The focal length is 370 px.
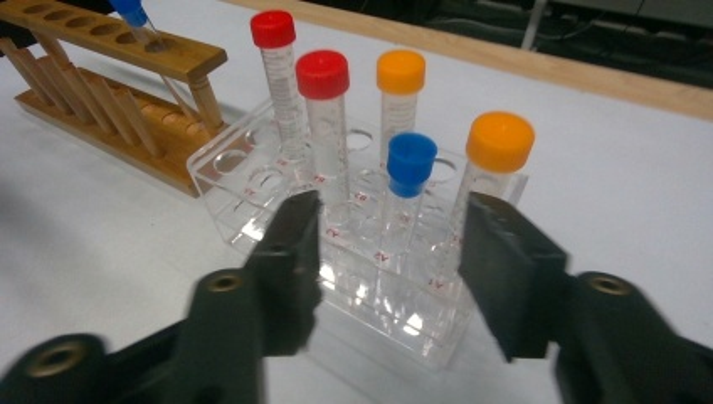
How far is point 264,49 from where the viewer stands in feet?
0.588

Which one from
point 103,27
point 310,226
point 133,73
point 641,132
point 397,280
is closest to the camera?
point 310,226

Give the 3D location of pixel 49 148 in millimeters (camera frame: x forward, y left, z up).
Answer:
(316, 267, 46)

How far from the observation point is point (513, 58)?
43.1 cm

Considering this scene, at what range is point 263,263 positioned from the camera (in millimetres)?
72

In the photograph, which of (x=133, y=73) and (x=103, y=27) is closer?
(x=103, y=27)

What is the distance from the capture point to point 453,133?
310mm

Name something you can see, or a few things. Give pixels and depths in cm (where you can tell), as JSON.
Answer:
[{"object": "orange-capped tube", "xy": [500, 147], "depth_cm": 11.7}, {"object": "clear plastic tube rack", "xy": [254, 179]}]

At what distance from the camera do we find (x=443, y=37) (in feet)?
1.549

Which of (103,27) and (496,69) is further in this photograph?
(496,69)

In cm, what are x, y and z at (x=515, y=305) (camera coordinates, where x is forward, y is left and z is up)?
(7.4, -3.2, -2.1)

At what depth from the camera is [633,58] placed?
156.6cm

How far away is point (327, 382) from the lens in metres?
0.183

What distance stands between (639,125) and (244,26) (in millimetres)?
446

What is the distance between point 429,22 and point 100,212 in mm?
1905

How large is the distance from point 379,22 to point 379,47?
119mm

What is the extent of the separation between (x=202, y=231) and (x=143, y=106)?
0.514 ft

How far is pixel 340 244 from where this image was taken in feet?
0.513
